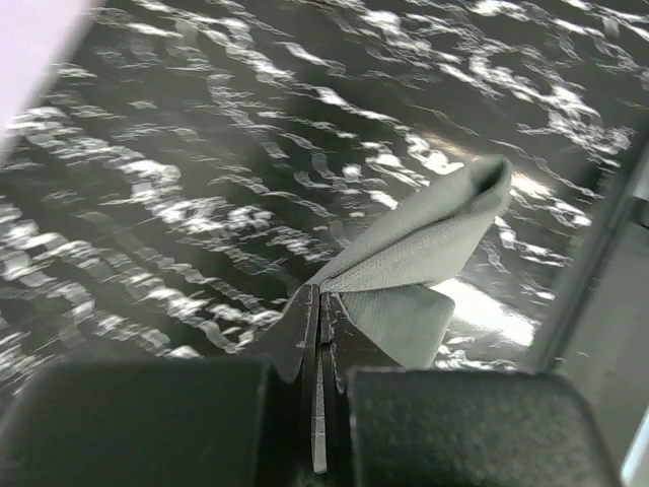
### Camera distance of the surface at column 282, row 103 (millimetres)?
508

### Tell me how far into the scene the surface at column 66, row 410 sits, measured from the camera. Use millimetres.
31

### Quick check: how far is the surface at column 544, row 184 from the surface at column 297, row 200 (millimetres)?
311

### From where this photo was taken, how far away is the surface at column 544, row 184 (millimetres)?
495

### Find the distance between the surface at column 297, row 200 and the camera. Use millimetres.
498

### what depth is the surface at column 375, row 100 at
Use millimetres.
507

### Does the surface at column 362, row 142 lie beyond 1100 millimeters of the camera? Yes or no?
No.

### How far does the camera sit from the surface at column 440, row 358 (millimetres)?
479

